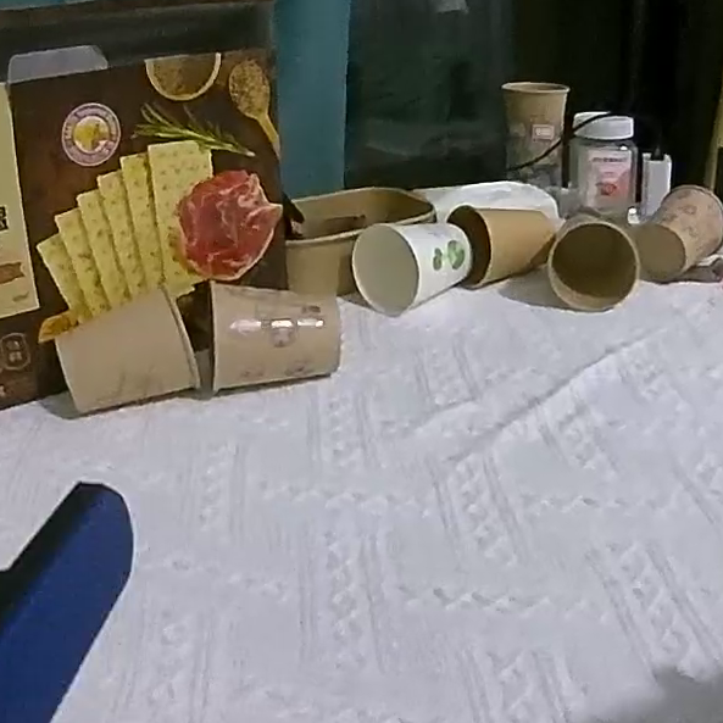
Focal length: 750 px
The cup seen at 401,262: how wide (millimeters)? 64
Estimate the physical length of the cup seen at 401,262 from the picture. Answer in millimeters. 97
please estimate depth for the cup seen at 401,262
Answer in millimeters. 588
